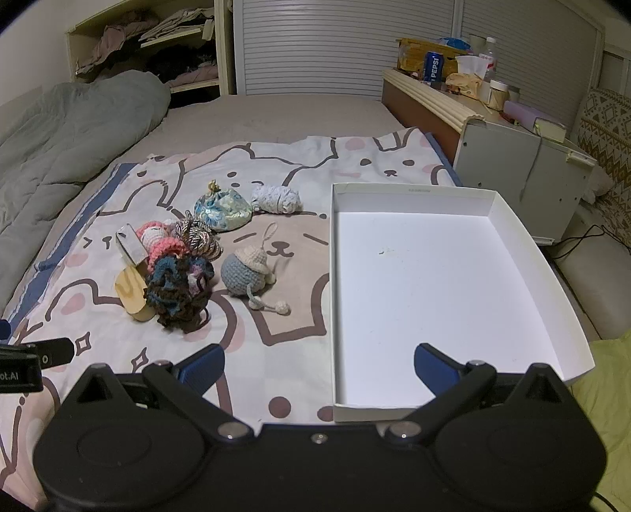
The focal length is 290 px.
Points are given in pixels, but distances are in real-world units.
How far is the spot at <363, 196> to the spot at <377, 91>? roughly 0.932 metres
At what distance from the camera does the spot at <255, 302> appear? roughly 0.309 metres
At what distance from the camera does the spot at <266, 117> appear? roughly 0.831 metres
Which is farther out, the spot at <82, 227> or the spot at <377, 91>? the spot at <377, 91>
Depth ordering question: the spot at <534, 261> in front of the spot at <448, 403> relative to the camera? no
